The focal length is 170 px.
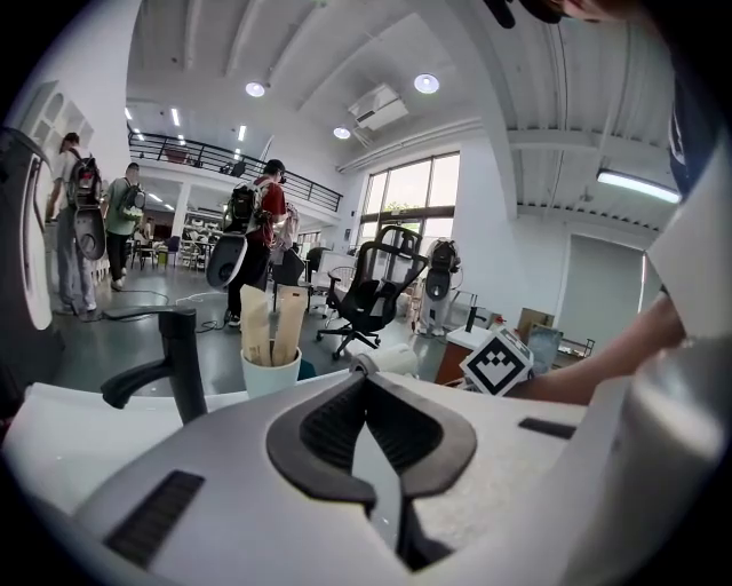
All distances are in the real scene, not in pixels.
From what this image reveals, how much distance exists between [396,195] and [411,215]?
1108mm

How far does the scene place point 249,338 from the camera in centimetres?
17.5

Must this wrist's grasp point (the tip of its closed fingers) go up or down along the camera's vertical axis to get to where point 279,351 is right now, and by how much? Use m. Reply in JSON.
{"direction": "down", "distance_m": 0.032}

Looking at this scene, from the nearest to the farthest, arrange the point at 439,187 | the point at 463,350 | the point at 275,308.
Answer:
the point at 463,350 < the point at 275,308 < the point at 439,187

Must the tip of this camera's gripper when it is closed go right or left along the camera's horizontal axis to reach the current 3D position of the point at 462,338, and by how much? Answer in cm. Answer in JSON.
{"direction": "right", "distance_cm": 56.0}

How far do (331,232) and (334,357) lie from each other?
633.5 cm

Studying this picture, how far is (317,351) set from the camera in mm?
1361

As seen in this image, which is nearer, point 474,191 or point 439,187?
point 474,191

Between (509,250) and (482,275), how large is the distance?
0.751m

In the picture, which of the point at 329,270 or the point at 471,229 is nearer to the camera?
the point at 329,270

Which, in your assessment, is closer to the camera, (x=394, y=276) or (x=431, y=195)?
(x=394, y=276)

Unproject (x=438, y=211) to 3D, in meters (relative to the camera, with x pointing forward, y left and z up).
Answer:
(4.222, -2.007, 2.137)

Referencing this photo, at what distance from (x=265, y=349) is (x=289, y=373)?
0.044m

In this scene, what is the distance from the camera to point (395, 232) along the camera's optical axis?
1.025 m

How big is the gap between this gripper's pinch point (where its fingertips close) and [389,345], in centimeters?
187.9

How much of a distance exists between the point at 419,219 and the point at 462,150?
87.89 inches

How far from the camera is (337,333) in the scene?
1.535 meters

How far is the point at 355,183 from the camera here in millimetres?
6136

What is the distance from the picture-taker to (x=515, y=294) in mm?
2654

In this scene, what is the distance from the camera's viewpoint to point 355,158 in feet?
18.699

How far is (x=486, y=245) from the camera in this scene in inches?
120.63

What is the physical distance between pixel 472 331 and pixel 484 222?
10.518 ft

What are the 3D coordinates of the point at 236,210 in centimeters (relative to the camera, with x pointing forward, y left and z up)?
(109.6, 100.9, 62.8)

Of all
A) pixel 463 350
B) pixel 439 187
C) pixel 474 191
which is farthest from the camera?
pixel 439 187

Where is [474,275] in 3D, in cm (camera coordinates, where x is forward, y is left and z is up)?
(323.4, -228.5, 30.3)

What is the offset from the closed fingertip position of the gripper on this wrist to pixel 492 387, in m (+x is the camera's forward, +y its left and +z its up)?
(0.052, -0.145, -0.064)

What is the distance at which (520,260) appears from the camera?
2597 mm
